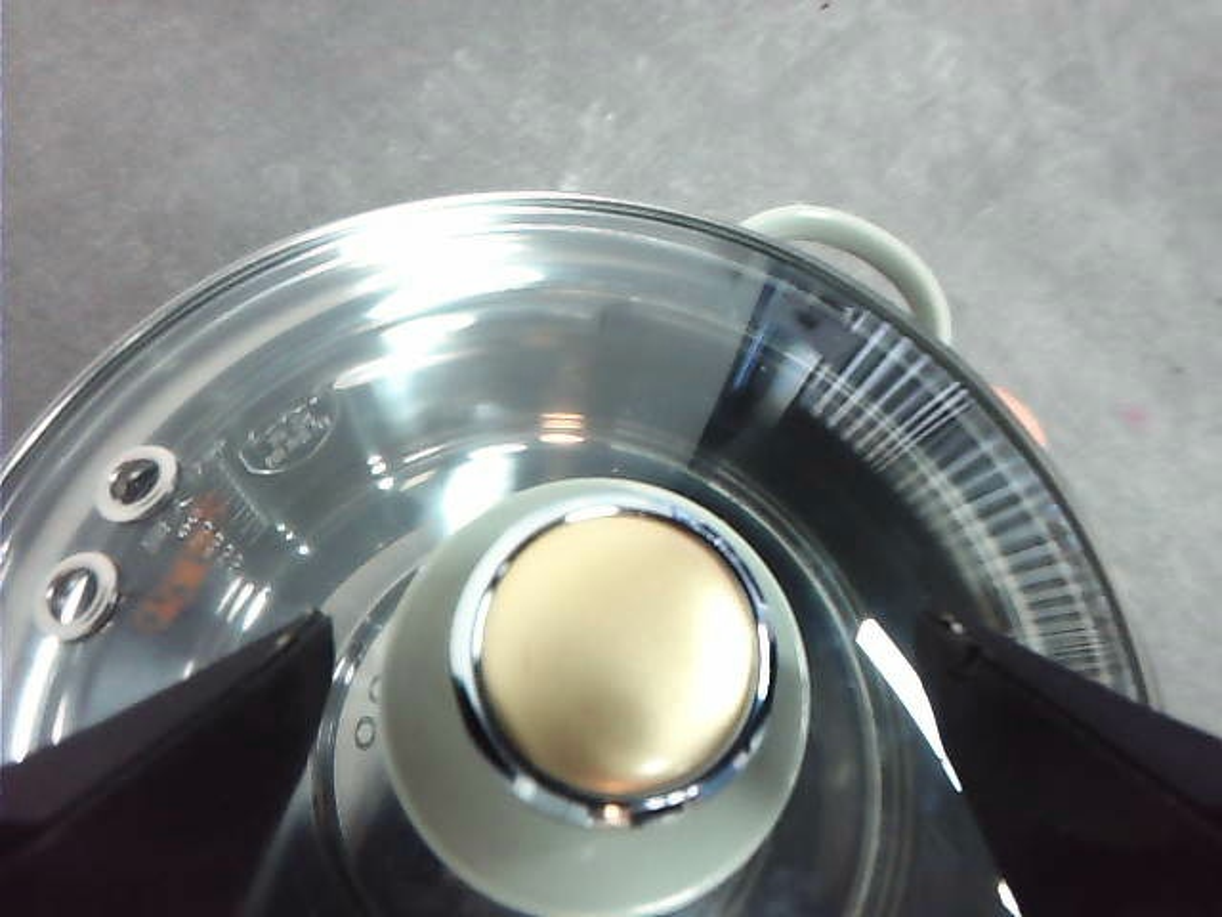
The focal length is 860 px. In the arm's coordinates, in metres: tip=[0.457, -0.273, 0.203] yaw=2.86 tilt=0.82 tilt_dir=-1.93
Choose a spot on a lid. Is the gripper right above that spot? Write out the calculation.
Lid: pixel (340, 430)
Spot straight below the gripper: (624, 634)
Offset right in the picture ≈ -0.066 m
Offset up in the picture ≈ 0.071 m
Picture right, in the arm's axes = (cos(yaw), sin(yaw)) = (cos(2.86), sin(2.86)) = (-0.961, 0.278)
Picture up, in the arm's axes = (-sin(yaw), cos(yaw)) = (-0.278, -0.961)
Move = offset right * picture right + offset up * picture up = -0.066 * (-0.961, 0.278) + 0.071 * (-0.278, -0.961) = (0.044, -0.087) m
New position = tip + move = (0.457, -0.273) + (0.044, -0.087) = (0.501, -0.360) m
Distance to move = sqrt(0.044^2 + (-0.087)^2) = 0.097 m
Lined up (within 0.02 m)? 0.097 >= 0.02, so no
